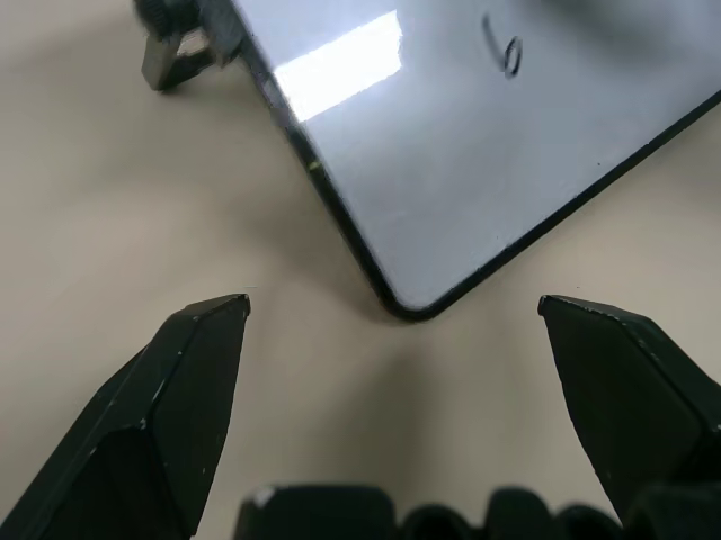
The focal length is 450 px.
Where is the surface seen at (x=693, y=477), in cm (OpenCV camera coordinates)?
(4.7, 2.9, 6.1)

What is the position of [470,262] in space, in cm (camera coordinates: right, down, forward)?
(3.1, -0.3, 12.7)

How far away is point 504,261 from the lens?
0.13m

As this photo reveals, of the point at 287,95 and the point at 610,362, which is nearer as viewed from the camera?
the point at 610,362

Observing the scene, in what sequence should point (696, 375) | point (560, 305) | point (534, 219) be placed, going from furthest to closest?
point (534, 219)
point (560, 305)
point (696, 375)

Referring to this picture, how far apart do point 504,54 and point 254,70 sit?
7.7 cm

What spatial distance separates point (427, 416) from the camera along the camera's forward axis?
0.12 metres

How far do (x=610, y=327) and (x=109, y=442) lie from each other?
0.08 metres

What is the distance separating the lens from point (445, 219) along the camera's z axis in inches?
4.96

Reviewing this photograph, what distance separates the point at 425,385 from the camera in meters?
0.12

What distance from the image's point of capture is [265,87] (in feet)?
0.37

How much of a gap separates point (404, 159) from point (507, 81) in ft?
0.15

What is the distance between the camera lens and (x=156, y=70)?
0.14m

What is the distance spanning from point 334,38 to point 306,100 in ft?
0.07

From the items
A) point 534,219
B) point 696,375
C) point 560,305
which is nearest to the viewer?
point 696,375

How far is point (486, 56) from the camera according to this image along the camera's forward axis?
0.13 metres

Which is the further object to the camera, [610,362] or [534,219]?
[534,219]

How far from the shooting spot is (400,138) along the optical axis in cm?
12.3

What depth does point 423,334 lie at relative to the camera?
13.0 centimetres

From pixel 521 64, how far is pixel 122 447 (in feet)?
0.48

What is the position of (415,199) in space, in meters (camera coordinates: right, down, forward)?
(0.015, -0.020, 0.123)

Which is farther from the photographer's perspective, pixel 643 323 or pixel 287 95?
pixel 287 95

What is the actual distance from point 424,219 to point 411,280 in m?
0.02
